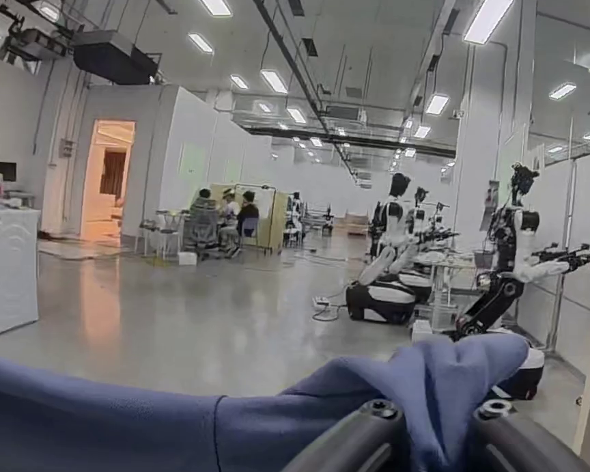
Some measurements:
(1) What distance is the point at (423, 129) from the camera at (feet)?
Solution: 25.6 ft.
(2) Does the point at (136, 288) or the point at (175, 225) sit farther from the camera?
Solution: The point at (175, 225).
(3) Camera distance of the point at (173, 132) (feet)?
Solution: 24.2 ft.
(4) Please report the distance between the lens and the point at (175, 292). I need it in feet.
Solution: 15.4 ft.
(5) Depth estimate for the point at (152, 91), please. I need it in feet.
Solution: 24.1 ft.
(6) Find the depth of the point at (403, 151). I need it in feet.
Solution: 26.3 ft.
